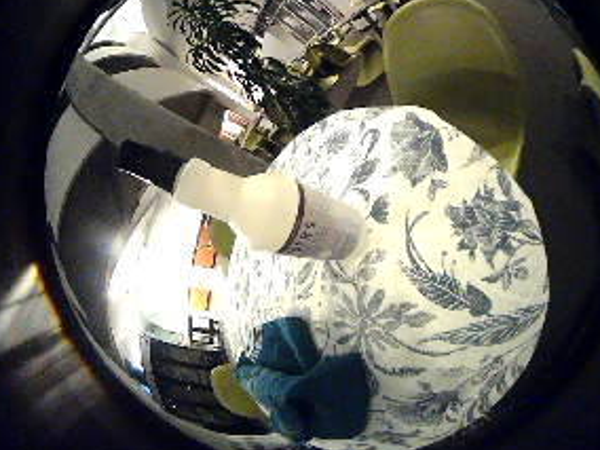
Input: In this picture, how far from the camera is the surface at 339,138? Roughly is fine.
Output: 12 inches
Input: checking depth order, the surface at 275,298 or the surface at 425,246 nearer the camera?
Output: the surface at 425,246
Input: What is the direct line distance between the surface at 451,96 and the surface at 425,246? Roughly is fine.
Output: 18 inches
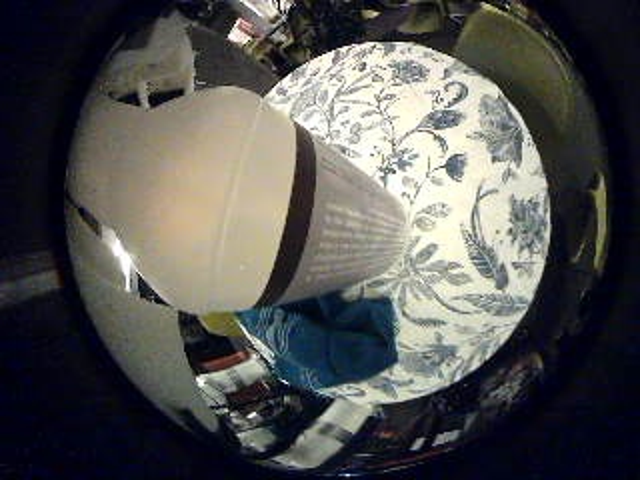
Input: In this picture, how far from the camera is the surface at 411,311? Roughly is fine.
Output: 6 inches
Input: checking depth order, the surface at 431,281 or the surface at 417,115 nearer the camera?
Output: the surface at 431,281
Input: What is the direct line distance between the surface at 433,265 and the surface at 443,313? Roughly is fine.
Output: 3 inches
